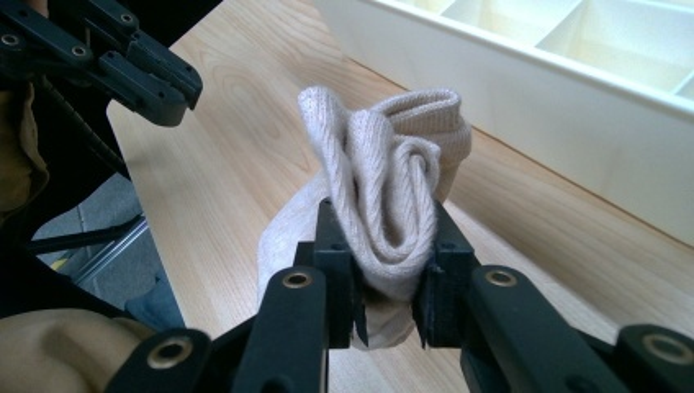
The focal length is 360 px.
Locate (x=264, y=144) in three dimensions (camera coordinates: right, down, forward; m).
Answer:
(-0.064, -0.040, 0.279)

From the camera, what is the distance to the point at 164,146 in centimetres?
33.4

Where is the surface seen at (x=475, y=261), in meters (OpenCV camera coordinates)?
(0.027, 0.014, 0.074)

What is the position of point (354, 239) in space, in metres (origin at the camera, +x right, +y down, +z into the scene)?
(0.002, 0.009, 0.075)

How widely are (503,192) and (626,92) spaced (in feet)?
0.284

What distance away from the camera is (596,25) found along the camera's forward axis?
0.170 m

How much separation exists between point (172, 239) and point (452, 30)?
23.6 cm

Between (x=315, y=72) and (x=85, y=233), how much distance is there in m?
1.283

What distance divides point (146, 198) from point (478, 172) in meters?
0.269

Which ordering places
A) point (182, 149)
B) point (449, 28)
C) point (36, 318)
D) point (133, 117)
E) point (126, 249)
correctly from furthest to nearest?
point (126, 249) > point (133, 117) > point (182, 149) > point (36, 318) > point (449, 28)

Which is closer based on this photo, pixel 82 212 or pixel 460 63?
pixel 460 63

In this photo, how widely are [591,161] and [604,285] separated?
0.174ft

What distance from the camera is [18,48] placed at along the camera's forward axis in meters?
0.152

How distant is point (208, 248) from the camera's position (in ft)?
0.817

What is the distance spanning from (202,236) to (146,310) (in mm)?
134

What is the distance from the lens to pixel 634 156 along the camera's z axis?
0.124 m

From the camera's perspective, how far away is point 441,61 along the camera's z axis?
0.573 feet

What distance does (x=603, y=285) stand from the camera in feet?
0.492

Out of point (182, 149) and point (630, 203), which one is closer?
point (630, 203)

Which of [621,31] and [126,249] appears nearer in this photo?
[621,31]

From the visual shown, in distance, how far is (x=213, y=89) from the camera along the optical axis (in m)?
0.350

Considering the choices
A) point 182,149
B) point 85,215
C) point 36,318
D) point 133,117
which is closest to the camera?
point 36,318

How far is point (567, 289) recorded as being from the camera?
0.154m
